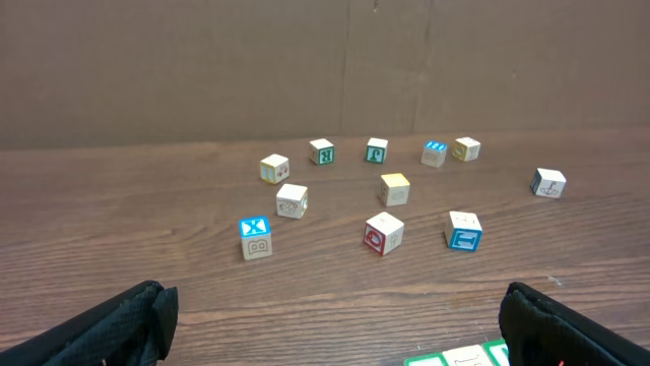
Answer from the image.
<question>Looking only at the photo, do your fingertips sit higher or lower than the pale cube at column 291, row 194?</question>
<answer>lower</answer>
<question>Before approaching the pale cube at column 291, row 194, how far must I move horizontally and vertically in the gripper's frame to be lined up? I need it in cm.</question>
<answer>left 4.1 / down 11.3</answer>
